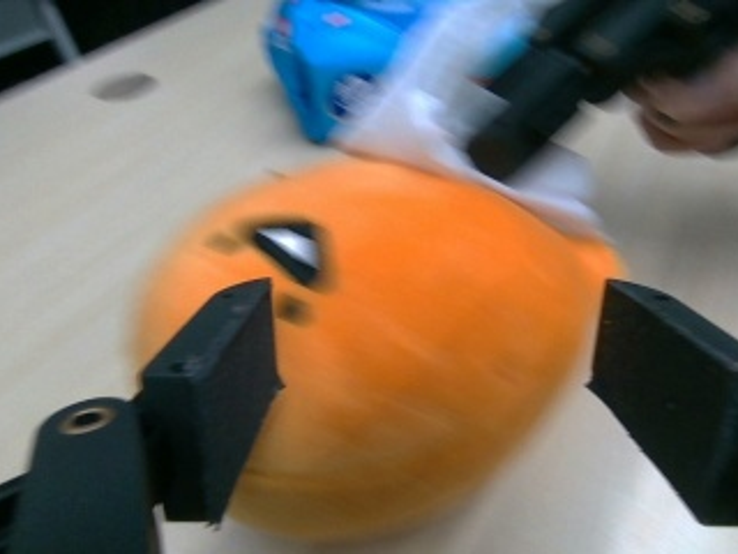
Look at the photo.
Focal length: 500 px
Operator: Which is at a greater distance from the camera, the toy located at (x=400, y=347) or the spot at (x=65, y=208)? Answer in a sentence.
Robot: That's the spot at (x=65, y=208).
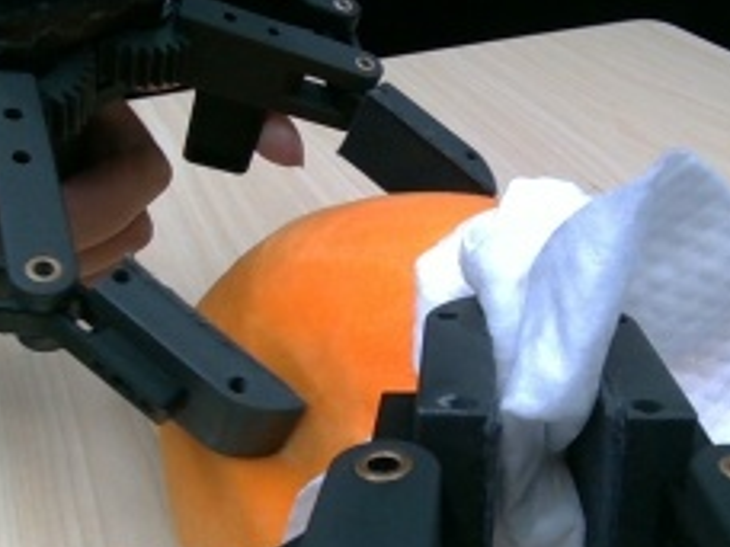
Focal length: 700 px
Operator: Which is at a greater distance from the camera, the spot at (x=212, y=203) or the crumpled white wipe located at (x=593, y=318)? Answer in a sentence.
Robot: That's the spot at (x=212, y=203).
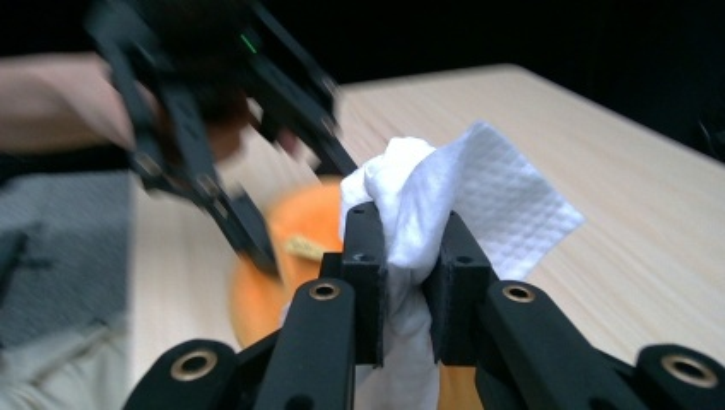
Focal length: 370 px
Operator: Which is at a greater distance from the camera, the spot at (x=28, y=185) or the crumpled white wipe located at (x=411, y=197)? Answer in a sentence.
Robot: That's the spot at (x=28, y=185).
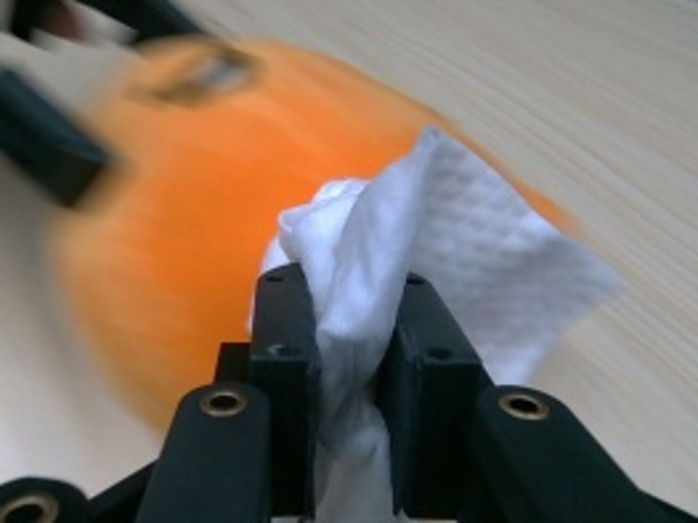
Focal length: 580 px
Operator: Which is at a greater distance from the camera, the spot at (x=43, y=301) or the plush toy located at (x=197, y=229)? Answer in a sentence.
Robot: That's the spot at (x=43, y=301).
